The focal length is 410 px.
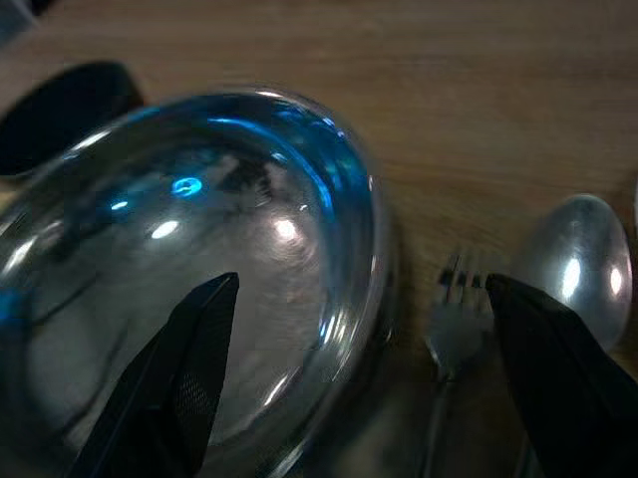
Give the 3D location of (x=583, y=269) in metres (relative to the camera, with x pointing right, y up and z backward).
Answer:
(0.080, -0.011, -0.122)

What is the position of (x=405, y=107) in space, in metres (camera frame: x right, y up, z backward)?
(0.050, 0.073, -0.233)

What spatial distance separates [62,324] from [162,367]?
0.137 m

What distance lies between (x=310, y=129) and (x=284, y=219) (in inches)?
1.53

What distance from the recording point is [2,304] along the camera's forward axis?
173 mm

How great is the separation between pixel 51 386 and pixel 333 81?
0.760 ft

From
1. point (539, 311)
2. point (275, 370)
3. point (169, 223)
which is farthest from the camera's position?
point (169, 223)

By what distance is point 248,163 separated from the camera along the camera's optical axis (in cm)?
18.5

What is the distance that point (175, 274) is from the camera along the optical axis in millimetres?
184

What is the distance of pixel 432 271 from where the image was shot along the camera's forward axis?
6.28 inches

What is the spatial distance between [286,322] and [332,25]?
0.272 meters

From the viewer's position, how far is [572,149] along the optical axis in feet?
0.587

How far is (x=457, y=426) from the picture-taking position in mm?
122

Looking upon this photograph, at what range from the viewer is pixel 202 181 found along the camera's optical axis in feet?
0.634

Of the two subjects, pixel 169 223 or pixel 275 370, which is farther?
pixel 169 223

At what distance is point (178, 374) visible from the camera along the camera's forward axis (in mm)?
70

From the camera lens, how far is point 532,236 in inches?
5.66

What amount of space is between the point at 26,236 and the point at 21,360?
0.190 feet

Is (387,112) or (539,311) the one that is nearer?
(539,311)

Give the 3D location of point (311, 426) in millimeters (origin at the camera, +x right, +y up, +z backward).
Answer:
(-2, -52, -109)

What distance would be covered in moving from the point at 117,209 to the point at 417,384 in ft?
0.523

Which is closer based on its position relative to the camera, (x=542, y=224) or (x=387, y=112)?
(x=542, y=224)

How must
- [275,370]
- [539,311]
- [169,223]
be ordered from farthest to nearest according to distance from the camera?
[169,223]
[275,370]
[539,311]
